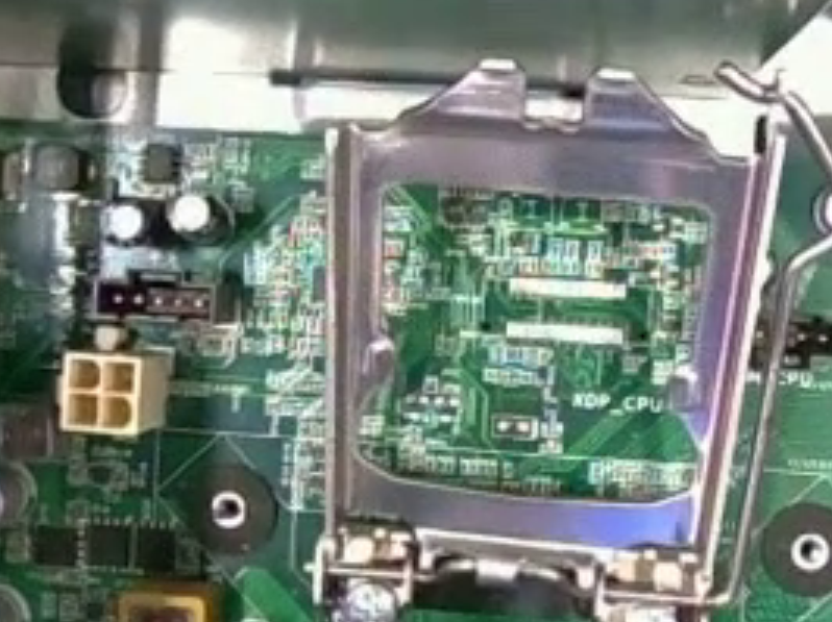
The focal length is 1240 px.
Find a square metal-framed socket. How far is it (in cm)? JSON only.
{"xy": [398, 529], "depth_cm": 15.7}
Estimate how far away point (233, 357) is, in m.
0.164
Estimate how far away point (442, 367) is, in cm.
16.2
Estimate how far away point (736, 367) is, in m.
0.137
